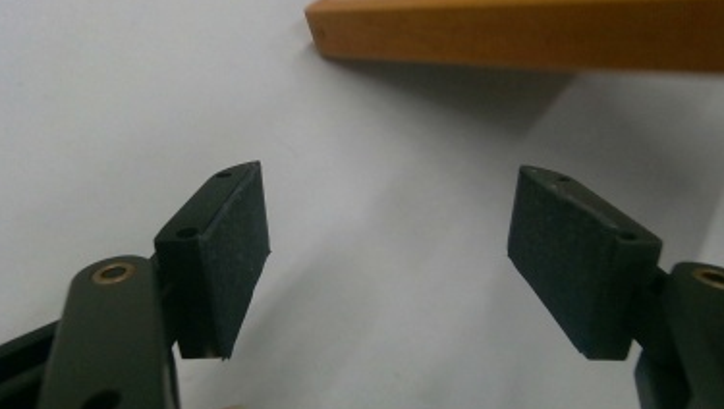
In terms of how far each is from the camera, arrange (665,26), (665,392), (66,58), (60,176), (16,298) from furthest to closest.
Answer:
1. (66,58)
2. (60,176)
3. (16,298)
4. (665,26)
5. (665,392)

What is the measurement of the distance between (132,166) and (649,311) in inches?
6.00

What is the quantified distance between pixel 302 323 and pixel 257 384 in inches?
0.82

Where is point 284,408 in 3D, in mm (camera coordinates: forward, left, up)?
(113, 21, -55)

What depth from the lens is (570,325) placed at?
8.1 centimetres

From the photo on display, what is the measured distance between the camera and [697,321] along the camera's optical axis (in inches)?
2.24

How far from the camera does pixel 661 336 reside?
6.6cm

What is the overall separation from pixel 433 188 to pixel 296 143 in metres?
0.054

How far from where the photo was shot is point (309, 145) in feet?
0.525

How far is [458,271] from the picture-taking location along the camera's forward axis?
141mm

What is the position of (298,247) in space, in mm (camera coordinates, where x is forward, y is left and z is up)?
(138, 21, -14)

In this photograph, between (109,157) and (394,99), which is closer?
(109,157)

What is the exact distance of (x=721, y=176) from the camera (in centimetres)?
17.8

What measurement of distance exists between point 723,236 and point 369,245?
0.139m

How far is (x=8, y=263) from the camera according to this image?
12.3 cm

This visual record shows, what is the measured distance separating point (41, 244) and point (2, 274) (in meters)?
0.012

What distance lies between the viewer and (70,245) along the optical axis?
0.128 m

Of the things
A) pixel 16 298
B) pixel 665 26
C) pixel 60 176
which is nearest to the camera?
pixel 665 26

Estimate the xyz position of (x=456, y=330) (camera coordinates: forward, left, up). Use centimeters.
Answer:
(13.0, -2.9, -3.9)

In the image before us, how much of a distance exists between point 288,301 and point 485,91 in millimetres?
127

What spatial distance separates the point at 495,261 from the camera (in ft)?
0.473

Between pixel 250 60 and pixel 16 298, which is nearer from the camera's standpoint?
pixel 16 298

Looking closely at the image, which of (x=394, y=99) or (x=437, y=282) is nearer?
(x=437, y=282)
